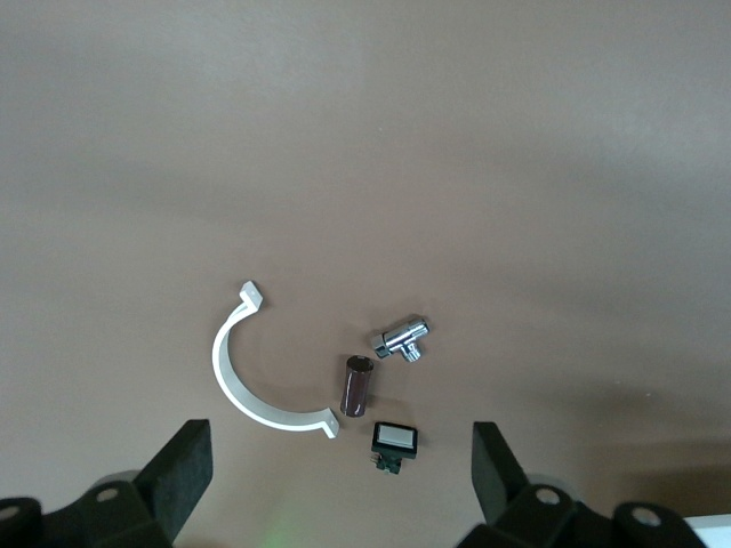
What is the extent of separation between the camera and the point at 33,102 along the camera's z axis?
1.355ft

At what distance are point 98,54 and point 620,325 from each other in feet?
1.812

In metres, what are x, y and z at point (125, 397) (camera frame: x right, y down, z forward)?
(-0.300, 0.146, 0.539)

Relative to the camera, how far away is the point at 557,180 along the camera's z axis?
392 millimetres

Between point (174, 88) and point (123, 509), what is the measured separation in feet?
1.276

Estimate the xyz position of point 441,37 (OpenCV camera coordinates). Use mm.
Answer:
(59, -197, 359)

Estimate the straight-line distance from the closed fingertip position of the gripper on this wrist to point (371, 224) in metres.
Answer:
0.284

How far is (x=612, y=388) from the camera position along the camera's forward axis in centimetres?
46.6

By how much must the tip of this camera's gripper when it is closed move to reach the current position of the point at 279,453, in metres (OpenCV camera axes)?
(-0.101, 0.155, 0.383)

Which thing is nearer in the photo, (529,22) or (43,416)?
(529,22)

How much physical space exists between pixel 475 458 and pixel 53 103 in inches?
18.94

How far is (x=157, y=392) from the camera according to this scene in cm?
53.0

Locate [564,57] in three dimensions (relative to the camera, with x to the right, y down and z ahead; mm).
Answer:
(158, -179, 355)

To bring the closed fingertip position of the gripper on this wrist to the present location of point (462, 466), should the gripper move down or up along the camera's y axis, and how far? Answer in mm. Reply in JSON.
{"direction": "down", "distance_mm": 161}

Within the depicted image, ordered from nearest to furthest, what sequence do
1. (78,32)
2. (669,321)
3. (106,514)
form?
(106,514)
(78,32)
(669,321)

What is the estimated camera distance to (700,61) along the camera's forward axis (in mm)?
347

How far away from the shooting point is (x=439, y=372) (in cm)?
47.9

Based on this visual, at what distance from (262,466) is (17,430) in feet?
1.085

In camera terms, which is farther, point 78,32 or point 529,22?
point 78,32

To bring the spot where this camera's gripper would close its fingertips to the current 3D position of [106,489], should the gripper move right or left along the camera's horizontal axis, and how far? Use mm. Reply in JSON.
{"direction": "left", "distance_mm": 54}

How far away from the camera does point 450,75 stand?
36.9cm

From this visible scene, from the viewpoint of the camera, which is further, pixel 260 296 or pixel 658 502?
pixel 658 502

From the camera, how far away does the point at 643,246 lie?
40.6 cm

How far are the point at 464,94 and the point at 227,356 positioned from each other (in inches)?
14.35

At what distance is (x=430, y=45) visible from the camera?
362mm

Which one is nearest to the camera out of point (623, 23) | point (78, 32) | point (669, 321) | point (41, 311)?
point (623, 23)

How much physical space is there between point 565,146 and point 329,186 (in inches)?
8.34
